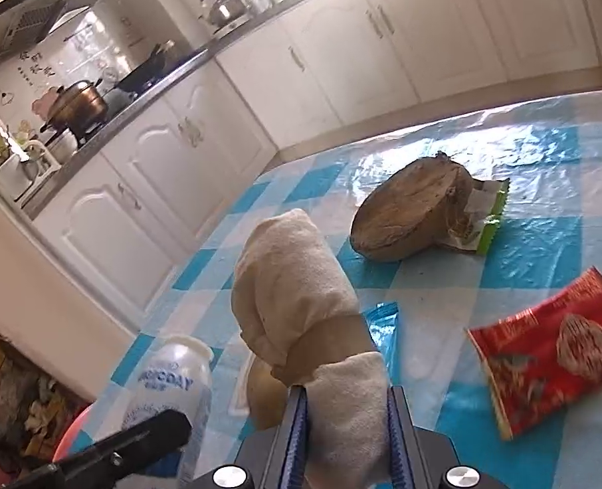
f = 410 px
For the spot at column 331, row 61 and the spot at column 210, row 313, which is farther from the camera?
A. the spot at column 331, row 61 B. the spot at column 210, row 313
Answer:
A.
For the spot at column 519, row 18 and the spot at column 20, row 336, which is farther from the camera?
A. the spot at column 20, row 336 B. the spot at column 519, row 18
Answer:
B.
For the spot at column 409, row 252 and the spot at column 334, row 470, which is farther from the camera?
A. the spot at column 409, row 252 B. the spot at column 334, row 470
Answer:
A.
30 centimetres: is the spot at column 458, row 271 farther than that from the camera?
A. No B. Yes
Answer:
A.
